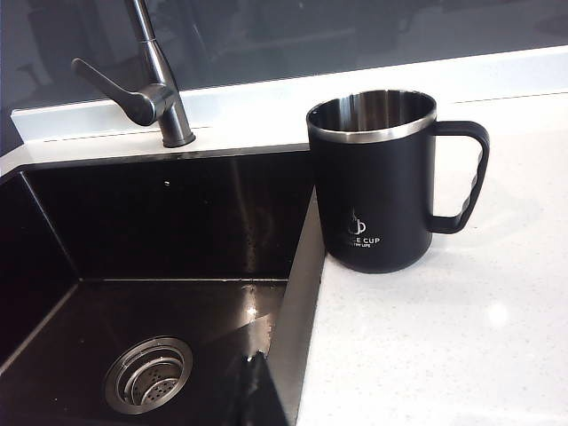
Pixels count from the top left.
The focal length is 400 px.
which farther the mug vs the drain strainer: The drain strainer.
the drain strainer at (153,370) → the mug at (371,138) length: 14.6 inches.
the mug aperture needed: 4.3 inches.
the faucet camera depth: 20.6 inches.
